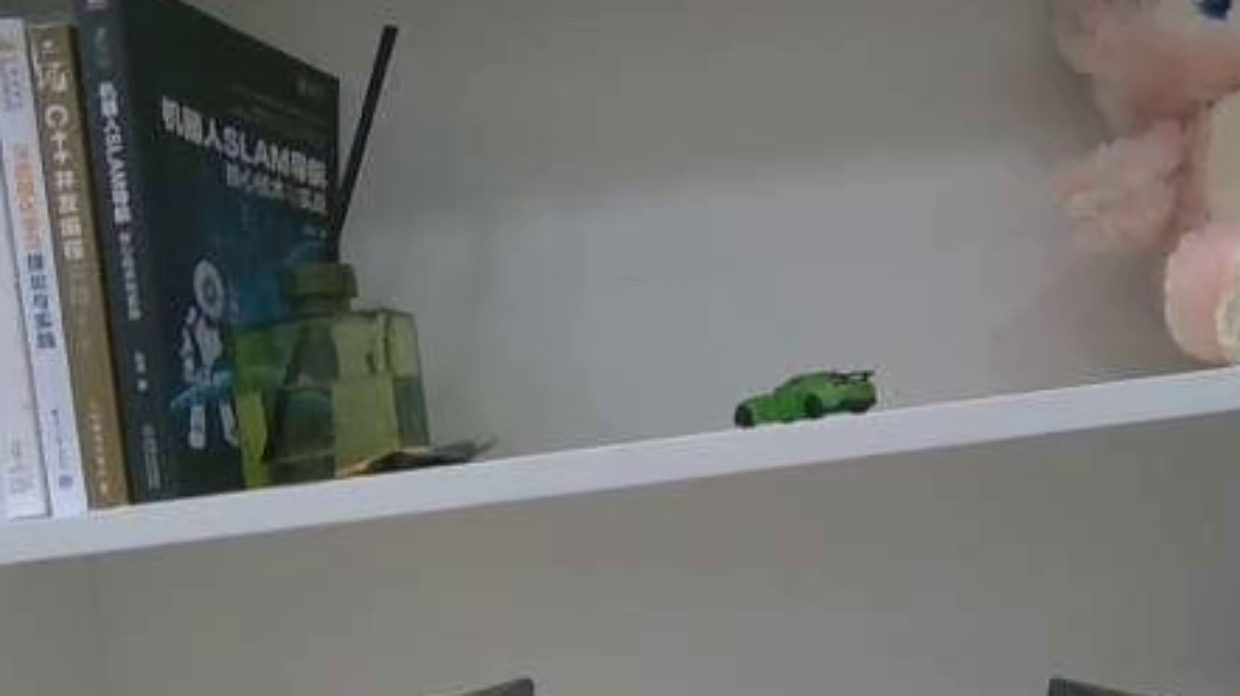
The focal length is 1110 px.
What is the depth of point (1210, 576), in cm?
71.0
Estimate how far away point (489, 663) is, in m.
0.717
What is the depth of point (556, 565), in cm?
71.3
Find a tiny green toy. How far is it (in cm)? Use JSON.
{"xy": [806, 397], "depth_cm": 55.7}
